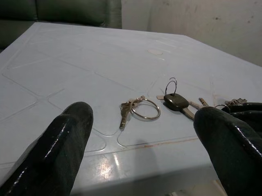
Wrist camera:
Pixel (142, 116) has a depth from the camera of 20 centimeters.
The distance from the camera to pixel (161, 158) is 15 centimeters.
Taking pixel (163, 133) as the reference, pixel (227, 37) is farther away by 75 centimeters.
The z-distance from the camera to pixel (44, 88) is 23 centimeters.
